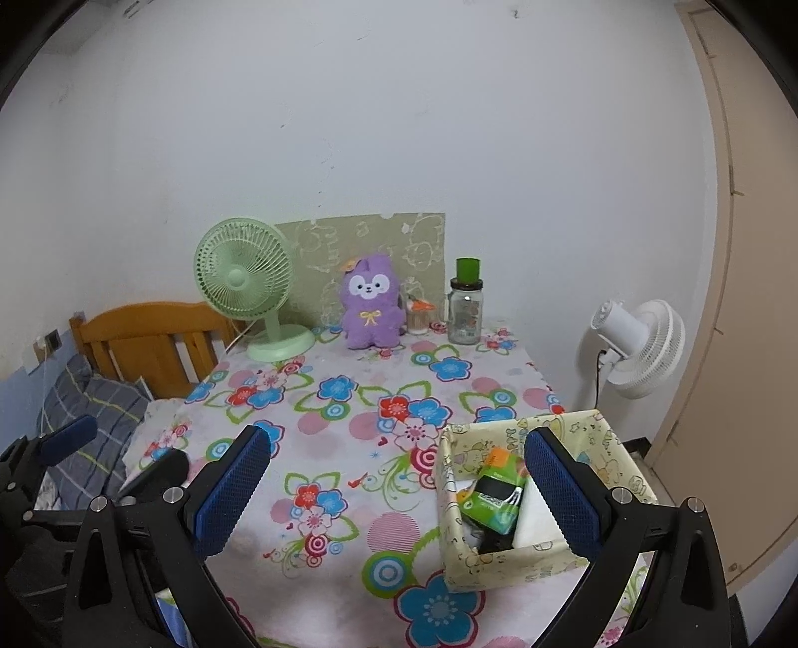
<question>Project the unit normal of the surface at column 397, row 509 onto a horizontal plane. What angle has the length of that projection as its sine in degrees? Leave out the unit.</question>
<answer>0</answer>
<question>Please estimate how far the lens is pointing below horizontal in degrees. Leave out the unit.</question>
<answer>23</answer>
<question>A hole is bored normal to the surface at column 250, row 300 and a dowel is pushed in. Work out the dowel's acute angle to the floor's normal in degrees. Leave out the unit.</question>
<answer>72</answer>
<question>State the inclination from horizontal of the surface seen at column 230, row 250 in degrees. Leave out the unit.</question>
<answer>82</answer>
